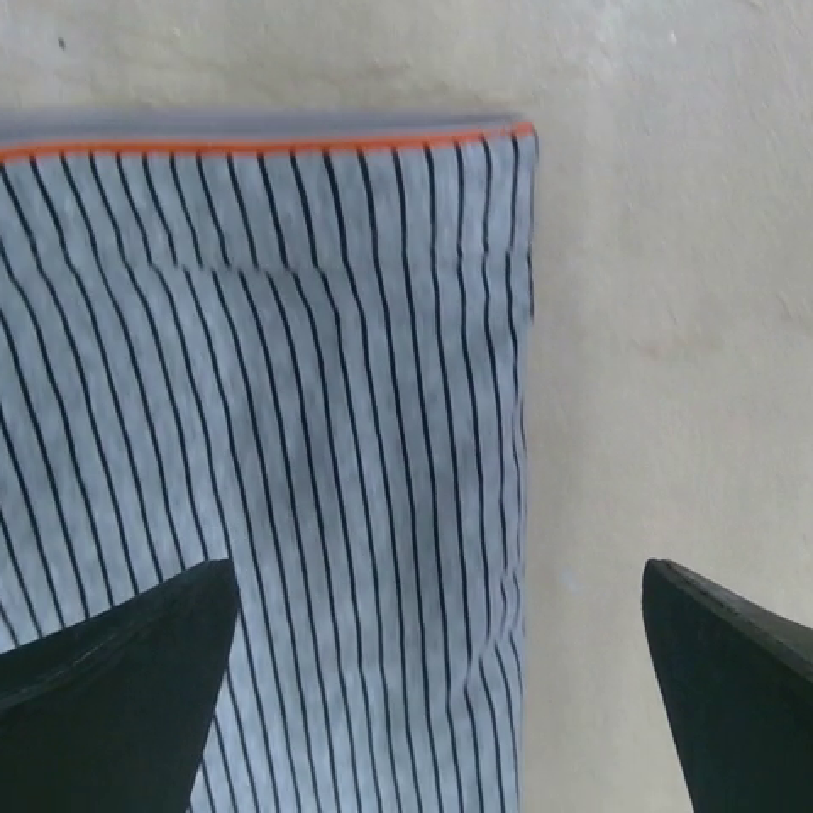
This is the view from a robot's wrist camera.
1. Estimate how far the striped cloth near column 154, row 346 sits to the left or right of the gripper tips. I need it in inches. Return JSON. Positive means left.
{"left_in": 2.6}
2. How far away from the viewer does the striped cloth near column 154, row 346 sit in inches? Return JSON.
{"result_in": 6.9}
